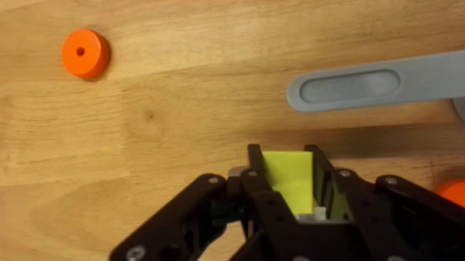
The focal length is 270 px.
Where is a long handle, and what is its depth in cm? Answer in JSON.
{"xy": [348, 85], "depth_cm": 11.8}
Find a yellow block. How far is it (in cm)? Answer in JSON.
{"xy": [289, 174], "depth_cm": 15.0}
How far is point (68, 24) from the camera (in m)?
0.219
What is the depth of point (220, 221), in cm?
11.9
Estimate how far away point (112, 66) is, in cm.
20.9
